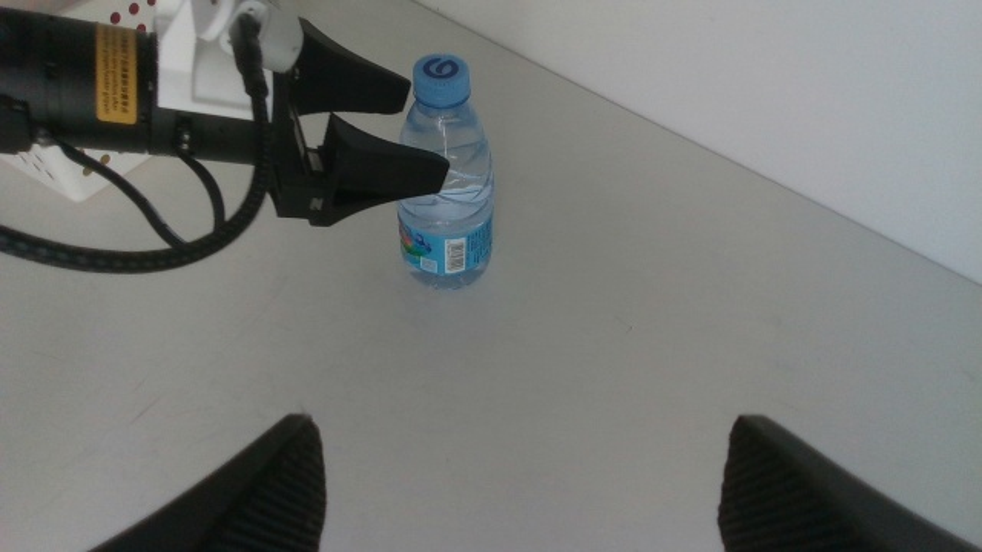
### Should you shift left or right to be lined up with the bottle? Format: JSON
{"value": "left"}

